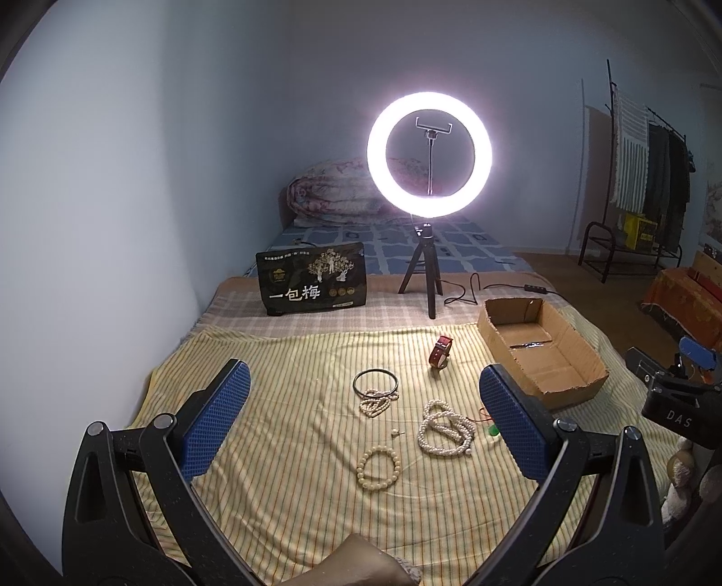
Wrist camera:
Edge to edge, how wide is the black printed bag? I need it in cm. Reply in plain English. Maybe 14.7 cm.
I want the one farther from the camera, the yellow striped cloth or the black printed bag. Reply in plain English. The black printed bag is further.
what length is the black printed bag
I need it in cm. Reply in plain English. Roughly 23.8 cm.
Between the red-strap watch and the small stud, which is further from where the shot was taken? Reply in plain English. I think the red-strap watch.
